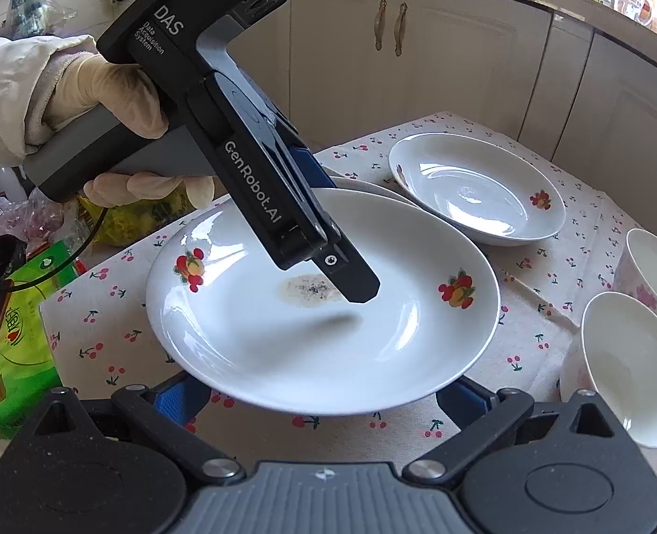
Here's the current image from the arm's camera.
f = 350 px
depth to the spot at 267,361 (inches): 5.6
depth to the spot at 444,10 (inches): 23.0
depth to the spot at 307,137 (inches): 44.9
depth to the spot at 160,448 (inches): 2.4
